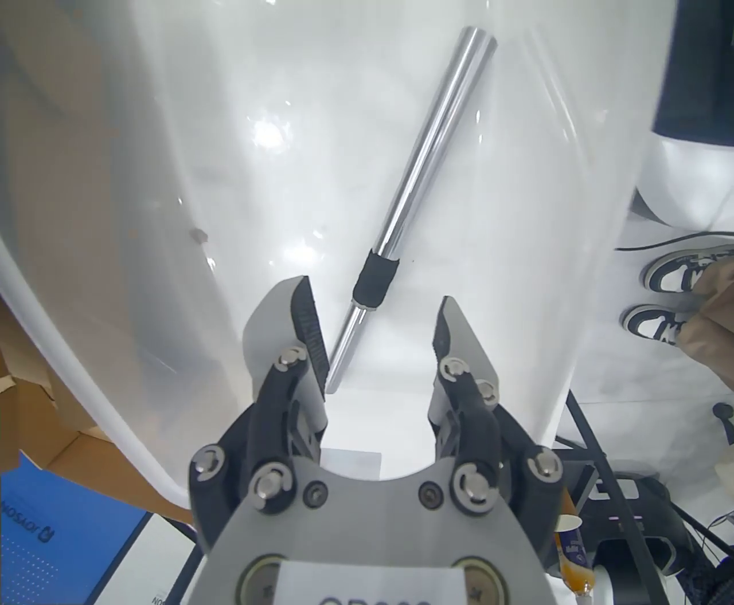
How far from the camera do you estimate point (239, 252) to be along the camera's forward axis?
7.02 inches

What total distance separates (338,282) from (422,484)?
137mm

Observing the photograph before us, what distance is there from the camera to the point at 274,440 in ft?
0.231

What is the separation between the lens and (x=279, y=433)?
0.072 meters

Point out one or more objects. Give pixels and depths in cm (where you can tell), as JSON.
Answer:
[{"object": "clear plastic bin", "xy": [114, 320]}, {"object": "chrome rod", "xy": [422, 150], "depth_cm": 13.6}, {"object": "tiny screw", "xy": [197, 232], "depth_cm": 17.4}]

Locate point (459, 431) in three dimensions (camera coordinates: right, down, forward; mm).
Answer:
(26, 34, 72)

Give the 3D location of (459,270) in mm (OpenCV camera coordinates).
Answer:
(58, -21, 166)

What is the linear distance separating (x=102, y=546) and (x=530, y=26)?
10.435 feet

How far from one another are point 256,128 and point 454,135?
102 mm

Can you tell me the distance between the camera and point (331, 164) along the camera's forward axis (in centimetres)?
14.5

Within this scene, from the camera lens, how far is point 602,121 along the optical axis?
0.382ft

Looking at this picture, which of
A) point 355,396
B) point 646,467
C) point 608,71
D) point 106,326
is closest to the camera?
point 608,71

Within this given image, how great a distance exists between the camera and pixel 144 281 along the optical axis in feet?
0.517

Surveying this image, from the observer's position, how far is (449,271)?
0.168 metres

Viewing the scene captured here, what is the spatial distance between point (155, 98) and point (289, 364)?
0.536ft

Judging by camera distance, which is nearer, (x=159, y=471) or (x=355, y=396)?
(x=159, y=471)

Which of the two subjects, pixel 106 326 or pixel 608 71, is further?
pixel 106 326

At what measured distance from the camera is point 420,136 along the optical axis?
0.438 feet
